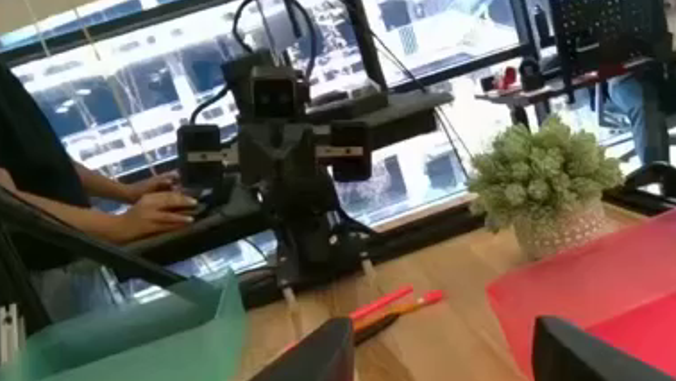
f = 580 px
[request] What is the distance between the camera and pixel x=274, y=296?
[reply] It's 75.4 centimetres away.
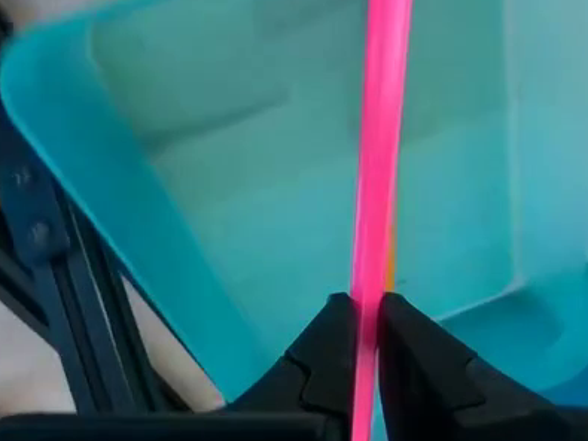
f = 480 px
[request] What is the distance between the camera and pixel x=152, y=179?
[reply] It's 22.5 centimetres away.
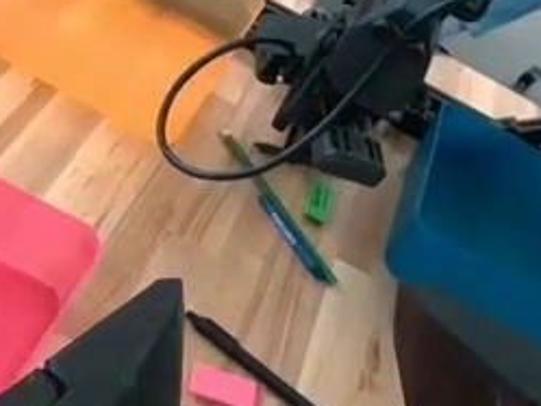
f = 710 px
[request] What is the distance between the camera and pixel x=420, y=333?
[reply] It's 9.4 centimetres away.
